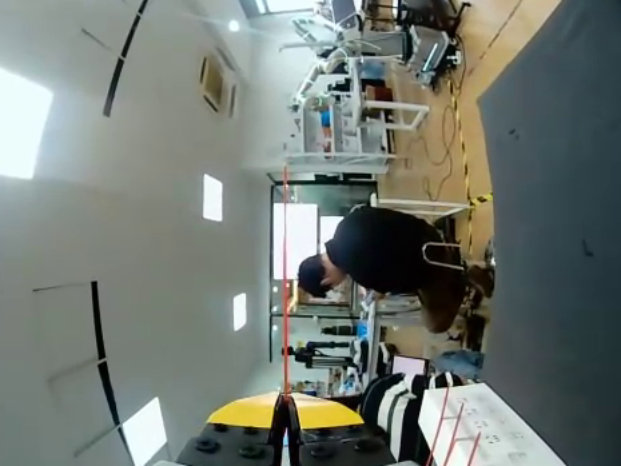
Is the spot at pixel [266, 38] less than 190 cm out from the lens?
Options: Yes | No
No
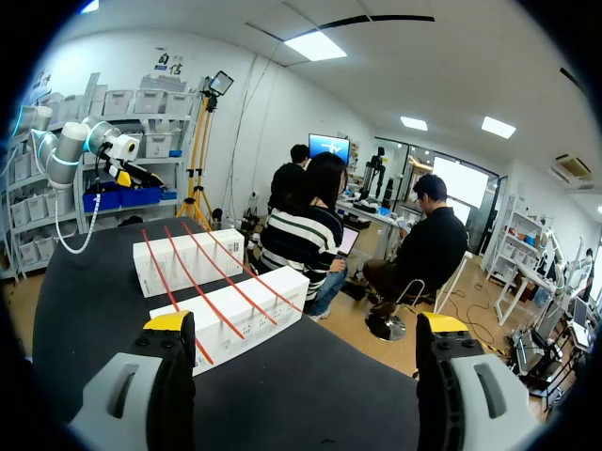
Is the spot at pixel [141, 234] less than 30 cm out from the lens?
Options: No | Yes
No
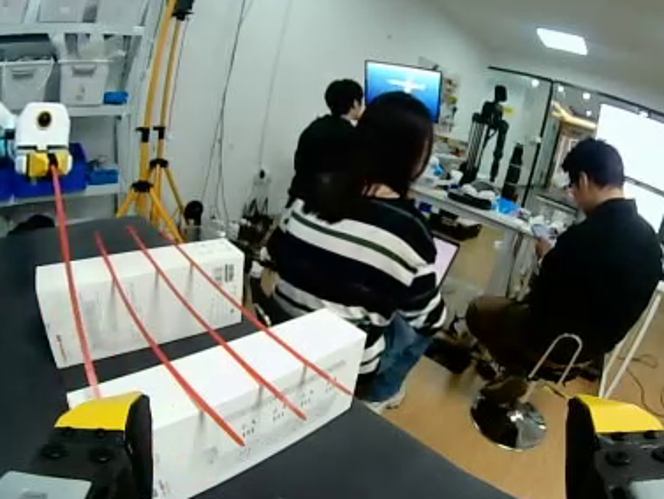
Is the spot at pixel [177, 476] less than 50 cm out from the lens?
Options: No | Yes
Yes
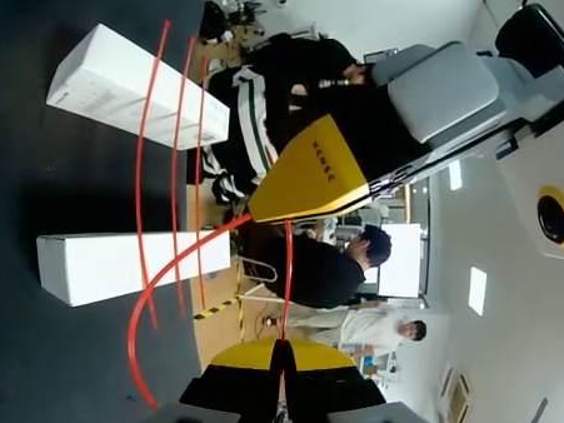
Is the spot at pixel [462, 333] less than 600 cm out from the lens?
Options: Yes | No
Yes
